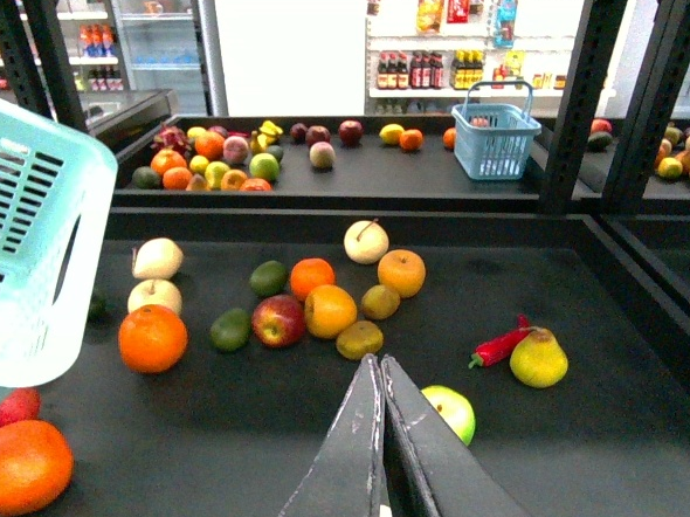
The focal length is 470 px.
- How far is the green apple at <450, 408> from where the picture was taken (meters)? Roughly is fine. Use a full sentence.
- Along the camera's viewing axis, the green apple at <450, 408> is 0.54 meters out.
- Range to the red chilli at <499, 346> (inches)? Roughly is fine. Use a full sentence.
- In camera coordinates, the red chilli at <499, 346> has a depth of 27 inches.
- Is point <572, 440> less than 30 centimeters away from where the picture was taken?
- nope
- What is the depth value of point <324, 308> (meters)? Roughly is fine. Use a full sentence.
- From where the picture was taken, point <324, 308> is about 0.71 meters away.
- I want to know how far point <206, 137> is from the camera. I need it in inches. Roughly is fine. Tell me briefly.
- Along the camera's viewing axis, point <206, 137> is 58 inches out.
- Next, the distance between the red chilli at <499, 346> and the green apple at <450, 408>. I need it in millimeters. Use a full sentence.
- The direct distance between the red chilli at <499, 346> and the green apple at <450, 408> works out to 190 millimeters.
